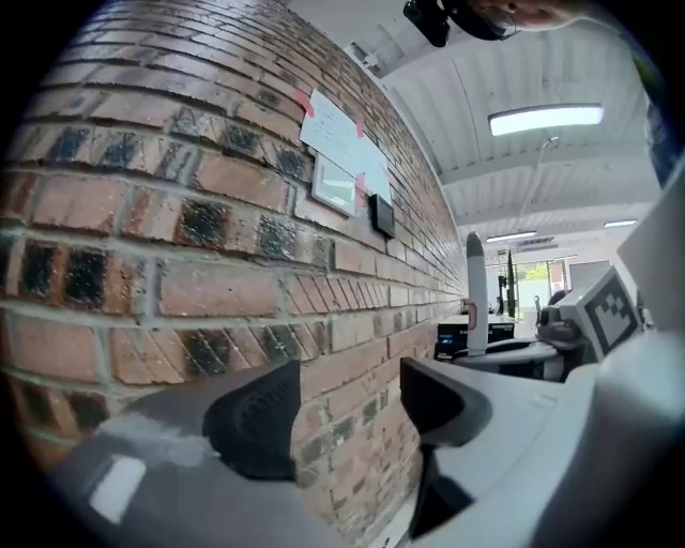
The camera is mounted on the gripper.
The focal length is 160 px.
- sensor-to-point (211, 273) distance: 12.3 cm
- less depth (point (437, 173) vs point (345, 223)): point (345, 223)
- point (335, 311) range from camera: 23.4 cm
